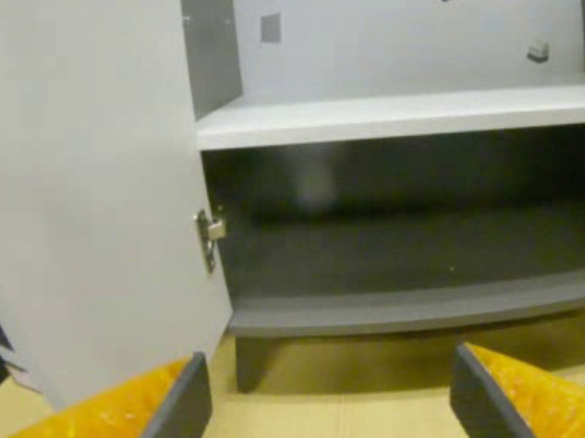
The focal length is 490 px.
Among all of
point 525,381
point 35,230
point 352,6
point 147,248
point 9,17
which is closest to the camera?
point 525,381

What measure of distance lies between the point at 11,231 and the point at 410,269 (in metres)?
0.38

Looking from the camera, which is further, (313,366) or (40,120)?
(313,366)

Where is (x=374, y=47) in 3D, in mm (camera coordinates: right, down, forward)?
(104, -250, 581)

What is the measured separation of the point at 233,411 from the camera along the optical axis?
48.1 centimetres

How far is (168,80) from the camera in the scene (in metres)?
0.32

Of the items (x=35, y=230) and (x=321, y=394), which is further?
(x=321, y=394)

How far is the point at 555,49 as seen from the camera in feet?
1.81

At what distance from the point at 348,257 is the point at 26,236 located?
0.38 m

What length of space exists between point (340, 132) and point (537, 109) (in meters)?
0.16

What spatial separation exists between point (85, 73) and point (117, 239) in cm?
10.4

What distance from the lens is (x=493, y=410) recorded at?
10.8 cm

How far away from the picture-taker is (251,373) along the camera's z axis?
1.658ft

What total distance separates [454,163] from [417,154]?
0.05 meters

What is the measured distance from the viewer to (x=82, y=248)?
22.7 centimetres

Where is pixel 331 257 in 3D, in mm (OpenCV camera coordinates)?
(42, 48, 522)

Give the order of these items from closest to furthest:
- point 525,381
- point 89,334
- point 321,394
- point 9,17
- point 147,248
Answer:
point 525,381 < point 9,17 < point 89,334 < point 147,248 < point 321,394

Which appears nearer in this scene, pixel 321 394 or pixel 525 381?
pixel 525 381

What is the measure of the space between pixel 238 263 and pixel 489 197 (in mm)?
335

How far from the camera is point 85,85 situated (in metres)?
0.23

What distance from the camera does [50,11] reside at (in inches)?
7.42

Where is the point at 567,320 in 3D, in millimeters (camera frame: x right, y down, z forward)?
(321, 150, 500)

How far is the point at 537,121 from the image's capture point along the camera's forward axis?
1.088 feet
